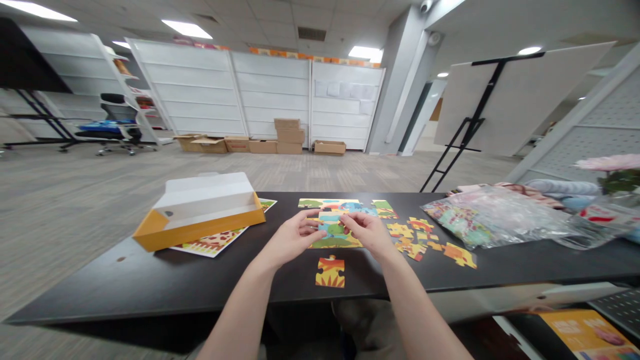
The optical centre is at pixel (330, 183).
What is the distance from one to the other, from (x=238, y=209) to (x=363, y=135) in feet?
9.74

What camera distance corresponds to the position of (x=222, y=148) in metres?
2.60

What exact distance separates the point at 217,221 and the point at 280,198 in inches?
49.89

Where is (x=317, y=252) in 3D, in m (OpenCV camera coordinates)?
(-0.028, 0.198, 0.335)

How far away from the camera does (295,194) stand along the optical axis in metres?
1.64

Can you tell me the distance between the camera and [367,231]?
281 millimetres

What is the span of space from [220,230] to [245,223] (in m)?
0.05

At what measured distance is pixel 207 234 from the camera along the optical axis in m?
0.35

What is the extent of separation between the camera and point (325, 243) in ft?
1.18

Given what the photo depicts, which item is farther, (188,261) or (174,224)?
(174,224)

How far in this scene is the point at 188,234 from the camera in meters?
0.34

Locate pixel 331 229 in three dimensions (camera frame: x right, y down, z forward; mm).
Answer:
(3, 126, 317)

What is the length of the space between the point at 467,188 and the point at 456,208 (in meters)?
0.23

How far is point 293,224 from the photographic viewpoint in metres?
0.28

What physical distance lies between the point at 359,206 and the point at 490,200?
403 millimetres

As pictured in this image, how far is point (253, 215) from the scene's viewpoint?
390 mm

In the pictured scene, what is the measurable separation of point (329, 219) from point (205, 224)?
0.920ft

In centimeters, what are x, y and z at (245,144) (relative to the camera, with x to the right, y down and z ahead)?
(-145.7, -86.6, 267.3)

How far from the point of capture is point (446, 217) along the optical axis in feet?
1.47
